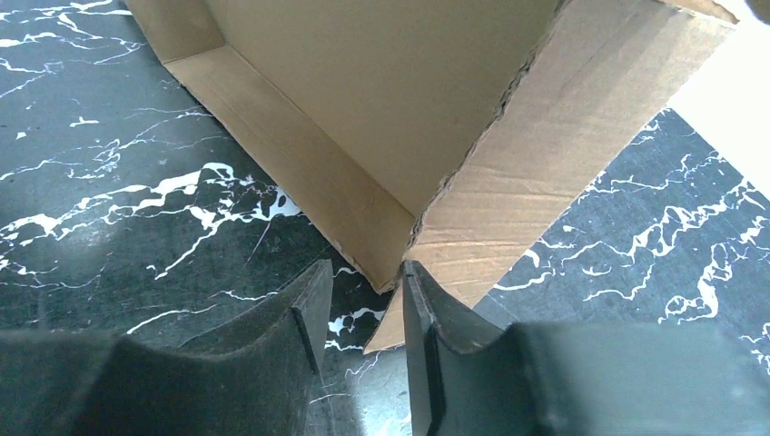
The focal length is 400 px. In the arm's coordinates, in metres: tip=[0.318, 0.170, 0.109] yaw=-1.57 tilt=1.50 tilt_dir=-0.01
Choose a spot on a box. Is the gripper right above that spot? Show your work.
Box: pixel (434, 115)
Where the gripper would land: (332, 347)
Gap right in the picture ~ 0.033 m
Gap up in the picture ~ 0.090 m
Picture right, in the arm's axes = (cos(yaw), sin(yaw)) = (cos(-1.57), sin(-1.57)) = (0.001, -1.000)
Picture up, in the arm's axes = (-sin(yaw), cos(yaw)) = (1.000, 0.001)
Move = gap right * picture right + gap up * picture up = 0.033 * (0.001, -1.000) + 0.090 * (1.000, 0.001) = (0.090, -0.033) m
Goal = tip + move = (0.318, 0.170) + (0.090, -0.033) = (0.408, 0.137) m
Distance to move = sqrt(0.090**2 + (-0.033)**2) = 0.096 m
Lined up (within 0.02 m)? 0.096 >= 0.02, so no
